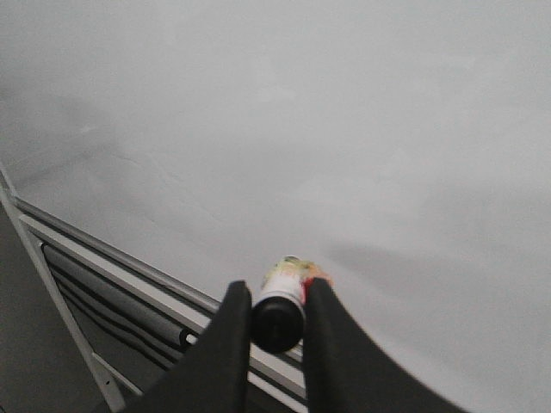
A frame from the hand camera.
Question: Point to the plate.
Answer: I don't see the plate anywhere in the frame.

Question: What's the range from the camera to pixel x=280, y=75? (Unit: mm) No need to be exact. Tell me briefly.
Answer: 248 mm.

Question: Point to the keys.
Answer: I'd need a view that shows the keys, and this one doesn't.

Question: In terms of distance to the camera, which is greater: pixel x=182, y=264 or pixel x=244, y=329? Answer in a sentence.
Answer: The more distant is pixel x=182, y=264.

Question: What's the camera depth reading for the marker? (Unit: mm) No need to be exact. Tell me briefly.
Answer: Estimated at 104 mm.

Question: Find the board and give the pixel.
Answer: x=344, y=129

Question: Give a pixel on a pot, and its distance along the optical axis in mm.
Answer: I don't see a pot.

